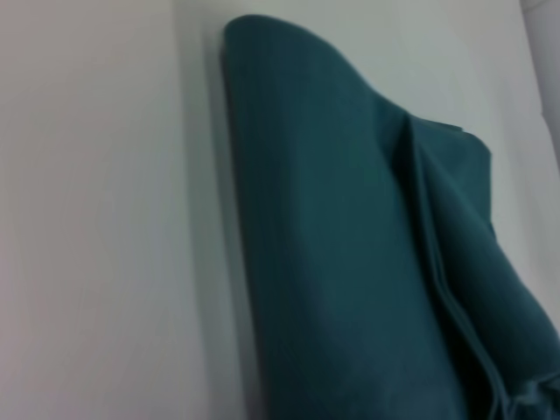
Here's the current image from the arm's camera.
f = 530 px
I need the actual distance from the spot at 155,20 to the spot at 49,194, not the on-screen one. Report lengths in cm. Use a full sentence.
The straight-line distance between the spot at 155,20 and the spot at 49,194 is 8.5 centimetres.
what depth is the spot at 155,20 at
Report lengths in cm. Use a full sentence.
In camera coordinates, the spot at 155,20 has a depth of 19.9 centimetres.
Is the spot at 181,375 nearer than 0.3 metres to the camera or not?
yes
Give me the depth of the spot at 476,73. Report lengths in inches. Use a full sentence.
Relative to the camera, the spot at 476,73 sits at a depth of 20.8 inches.
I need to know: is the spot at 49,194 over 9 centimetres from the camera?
yes
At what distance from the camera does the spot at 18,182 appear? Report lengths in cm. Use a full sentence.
In this image, the depth of the spot at 18,182 is roughly 14.3 centimetres.
